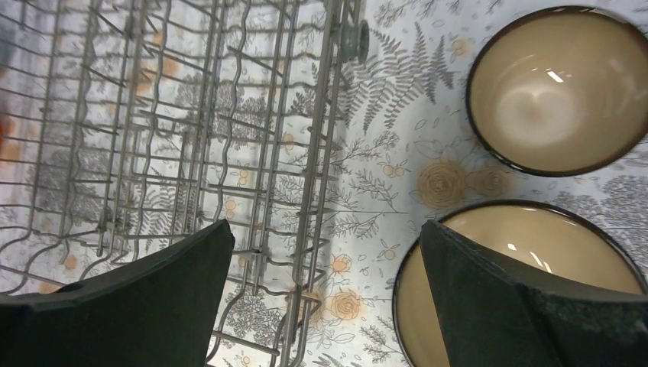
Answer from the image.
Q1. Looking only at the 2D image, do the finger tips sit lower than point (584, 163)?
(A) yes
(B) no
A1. A

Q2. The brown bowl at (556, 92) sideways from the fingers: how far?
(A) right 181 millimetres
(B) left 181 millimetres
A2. A

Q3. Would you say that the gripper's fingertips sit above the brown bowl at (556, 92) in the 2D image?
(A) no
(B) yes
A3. A

